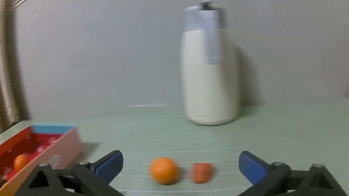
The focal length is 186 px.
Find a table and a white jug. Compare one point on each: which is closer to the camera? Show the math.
Table: at (285, 139), depth ≈ 31.2 cm
White jug: at (211, 79), depth ≈ 37.1 cm
Depths: 31.2 < 37.1
Answer: table
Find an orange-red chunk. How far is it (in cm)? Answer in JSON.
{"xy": [201, 172], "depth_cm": 23.9}
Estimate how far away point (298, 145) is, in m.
0.283
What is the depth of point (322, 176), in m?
0.069
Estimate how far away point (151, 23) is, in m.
0.478
